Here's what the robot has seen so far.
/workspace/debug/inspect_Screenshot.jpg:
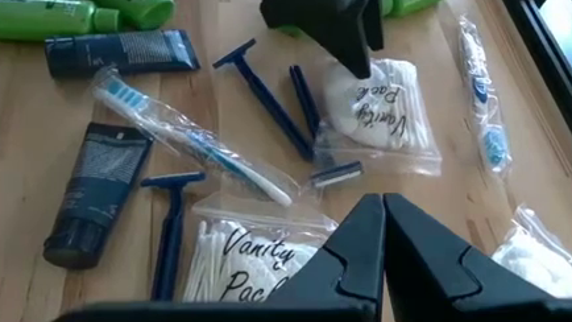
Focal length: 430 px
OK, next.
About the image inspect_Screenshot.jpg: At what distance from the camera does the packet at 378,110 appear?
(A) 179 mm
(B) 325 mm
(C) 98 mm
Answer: (B)
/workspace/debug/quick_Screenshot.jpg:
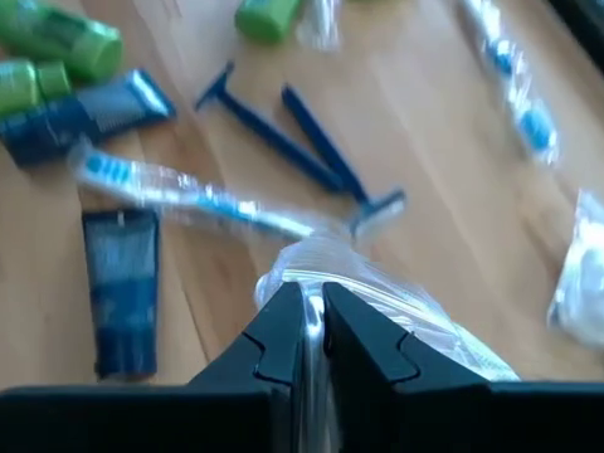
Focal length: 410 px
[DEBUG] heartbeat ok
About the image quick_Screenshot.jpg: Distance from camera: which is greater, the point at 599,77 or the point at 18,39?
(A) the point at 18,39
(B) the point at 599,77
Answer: (B)
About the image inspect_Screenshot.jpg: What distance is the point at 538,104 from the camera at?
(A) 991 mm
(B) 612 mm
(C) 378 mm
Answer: (C)
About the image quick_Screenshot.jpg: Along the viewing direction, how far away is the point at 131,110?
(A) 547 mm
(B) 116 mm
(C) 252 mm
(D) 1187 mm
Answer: (C)
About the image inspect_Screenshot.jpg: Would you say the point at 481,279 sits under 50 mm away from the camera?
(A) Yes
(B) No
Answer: (B)
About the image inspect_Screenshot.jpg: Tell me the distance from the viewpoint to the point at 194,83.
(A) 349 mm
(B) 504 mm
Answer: (A)
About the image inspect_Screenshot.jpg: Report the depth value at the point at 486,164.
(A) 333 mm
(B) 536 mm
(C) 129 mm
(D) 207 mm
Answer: (A)
